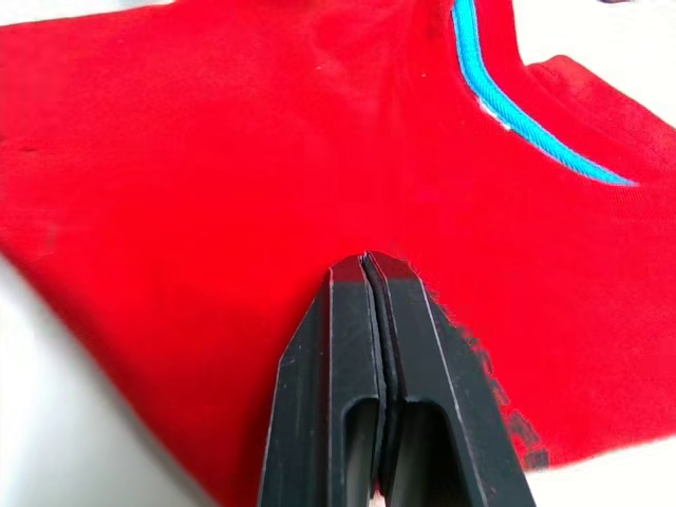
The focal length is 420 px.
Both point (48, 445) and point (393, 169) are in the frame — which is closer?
point (48, 445)

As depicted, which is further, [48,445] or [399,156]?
[399,156]

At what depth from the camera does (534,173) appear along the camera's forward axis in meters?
0.13

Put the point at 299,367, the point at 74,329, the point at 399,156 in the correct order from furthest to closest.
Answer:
1. the point at 399,156
2. the point at 74,329
3. the point at 299,367

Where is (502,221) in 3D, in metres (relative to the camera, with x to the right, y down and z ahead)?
(0.046, -0.007, 0.115)

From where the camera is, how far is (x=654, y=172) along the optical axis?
0.454ft

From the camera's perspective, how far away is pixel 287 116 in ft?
0.41

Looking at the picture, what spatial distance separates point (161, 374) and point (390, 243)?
0.197 ft

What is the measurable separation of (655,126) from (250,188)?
151mm

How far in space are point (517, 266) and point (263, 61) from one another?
0.331 ft

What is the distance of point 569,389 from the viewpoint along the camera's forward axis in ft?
0.30

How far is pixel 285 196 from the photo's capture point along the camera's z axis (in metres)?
0.11

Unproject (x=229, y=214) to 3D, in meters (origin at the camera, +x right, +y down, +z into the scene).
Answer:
(-0.027, -0.008, 0.104)

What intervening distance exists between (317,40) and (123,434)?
131 mm

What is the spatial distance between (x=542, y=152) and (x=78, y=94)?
0.14m

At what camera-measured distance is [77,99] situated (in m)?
0.12

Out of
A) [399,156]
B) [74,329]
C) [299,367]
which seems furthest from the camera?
[399,156]

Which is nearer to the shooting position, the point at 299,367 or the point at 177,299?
the point at 299,367

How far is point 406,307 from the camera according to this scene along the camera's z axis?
67 mm

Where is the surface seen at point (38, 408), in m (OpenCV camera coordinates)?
(-0.062, 0.033, 0.085)

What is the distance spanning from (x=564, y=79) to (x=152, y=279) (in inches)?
6.48

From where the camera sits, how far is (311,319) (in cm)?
7.0

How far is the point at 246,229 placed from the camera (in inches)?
4.02
